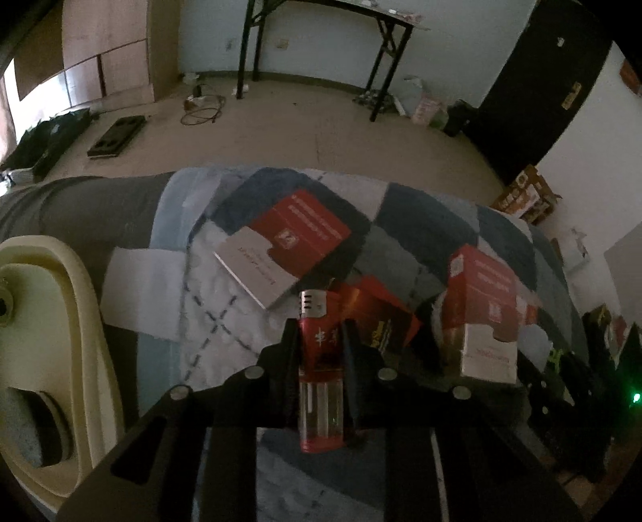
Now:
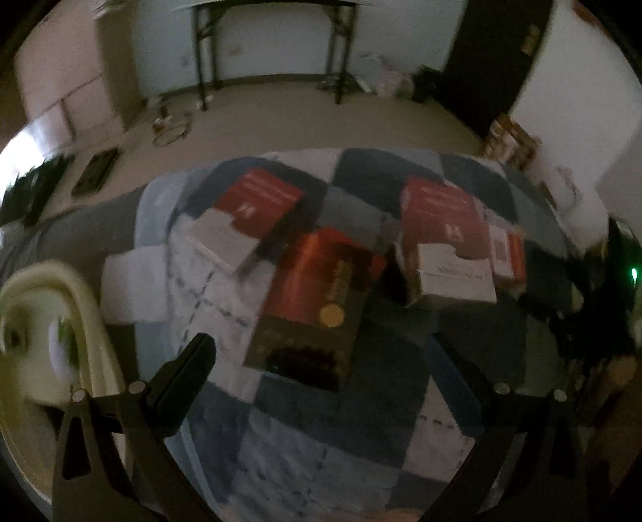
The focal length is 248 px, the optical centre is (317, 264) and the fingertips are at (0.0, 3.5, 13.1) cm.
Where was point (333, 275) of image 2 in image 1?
[372, 336]
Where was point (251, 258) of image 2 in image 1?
[284, 295]
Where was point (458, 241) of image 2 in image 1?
[496, 321]
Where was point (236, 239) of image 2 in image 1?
[271, 270]
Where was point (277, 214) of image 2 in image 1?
[320, 251]
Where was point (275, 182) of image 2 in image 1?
[321, 212]
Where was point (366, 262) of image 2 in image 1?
[405, 325]
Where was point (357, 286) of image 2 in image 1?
[393, 350]
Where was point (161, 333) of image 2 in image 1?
[168, 353]
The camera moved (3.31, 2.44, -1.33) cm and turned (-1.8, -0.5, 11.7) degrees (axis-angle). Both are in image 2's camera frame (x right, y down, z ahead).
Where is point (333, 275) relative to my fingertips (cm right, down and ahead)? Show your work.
In image 1: (372, 336)
Lens distortion: small
With the camera's turn undone = (372, 336) rotated by (1.8, 0.5, -11.7) degrees = (386, 315)
Parallax in x = 386 - 333 = 53 px
Pixels from centre = 386 - 317 = 69 px
Depth = (focal length · move right - pixels from centre · move ahead) / parallax = (248 · 3.31 - 69 · (-1.33)) / 53 = (820.88 - (-91.77)) / 53 = 912.65 / 53 = 17.2 cm
Right of the camera = (x - centre x) · depth / focal length = (333 - 317) · 17.2 / 248 = 1.1 cm
Down from the camera = (y - centre y) · depth / focal length = (275 - 264) · 17.2 / 248 = 0.8 cm
From the fingertips = (right, down, depth) - fingertips = (1.1, 0.8, 17.2) - (0.0, 3.5, 13.1) = (1.1, -2.7, 4.1) cm
Between the fingers? no
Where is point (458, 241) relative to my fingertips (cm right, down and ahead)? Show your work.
In image 1: (496, 321)
Lens distortion: too large to triangulate
Estimated depth ≈ 14.0 cm
Right of the camera ≈ 9.0 cm
Down from the camera ≈ -1.5 cm
From the fingertips = (right, down, depth) - fingertips = (9.0, -1.5, 14.0) - (0.0, 3.5, 13.1) = (9.0, -5.0, 0.9) cm
Between the fingers? no
